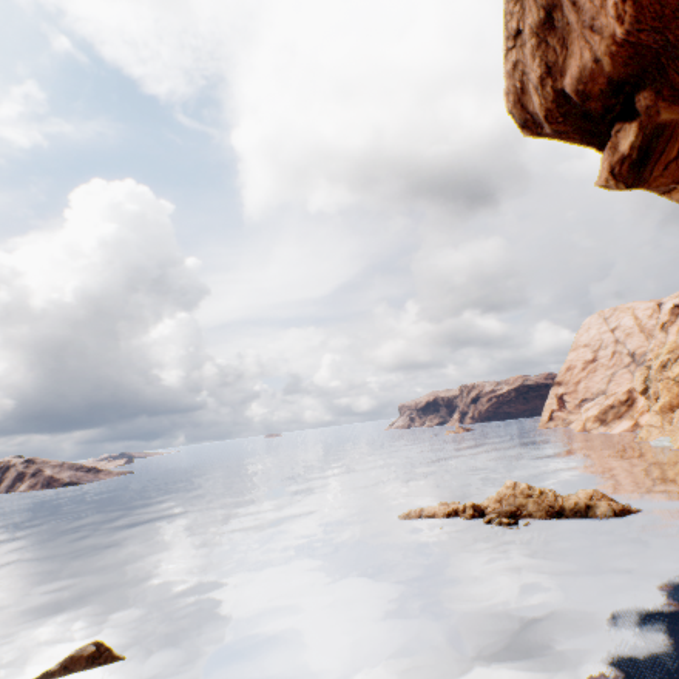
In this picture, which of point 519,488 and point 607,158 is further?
point 519,488

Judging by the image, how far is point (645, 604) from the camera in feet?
65.7

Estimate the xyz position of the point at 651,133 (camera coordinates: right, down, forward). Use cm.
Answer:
(1186, -771, 1979)

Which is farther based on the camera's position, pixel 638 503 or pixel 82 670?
pixel 638 503

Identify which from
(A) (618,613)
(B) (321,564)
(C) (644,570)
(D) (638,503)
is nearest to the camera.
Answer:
(A) (618,613)

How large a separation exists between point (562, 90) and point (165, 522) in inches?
2113

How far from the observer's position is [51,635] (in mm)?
24395

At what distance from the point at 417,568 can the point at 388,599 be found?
4657 millimetres

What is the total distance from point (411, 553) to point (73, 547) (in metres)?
35.6

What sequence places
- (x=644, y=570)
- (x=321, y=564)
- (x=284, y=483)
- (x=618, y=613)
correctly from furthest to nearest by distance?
(x=284, y=483), (x=321, y=564), (x=644, y=570), (x=618, y=613)

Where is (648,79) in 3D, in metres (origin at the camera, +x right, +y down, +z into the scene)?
(10.94, -9.09, 18.59)

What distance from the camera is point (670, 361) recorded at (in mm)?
75081

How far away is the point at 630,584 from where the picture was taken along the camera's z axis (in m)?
22.2

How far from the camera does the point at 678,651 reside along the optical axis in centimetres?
1628

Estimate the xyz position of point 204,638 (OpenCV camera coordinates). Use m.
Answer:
(-6.31, 13.98, 21.81)

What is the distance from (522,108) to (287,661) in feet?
90.4

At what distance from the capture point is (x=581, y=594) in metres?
21.7

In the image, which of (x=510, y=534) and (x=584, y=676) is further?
(x=510, y=534)

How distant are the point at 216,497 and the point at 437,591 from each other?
171ft

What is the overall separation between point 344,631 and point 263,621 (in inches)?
183

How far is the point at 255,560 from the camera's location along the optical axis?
3376 centimetres

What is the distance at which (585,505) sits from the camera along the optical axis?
34.6 metres

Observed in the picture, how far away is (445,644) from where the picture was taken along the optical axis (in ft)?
60.9
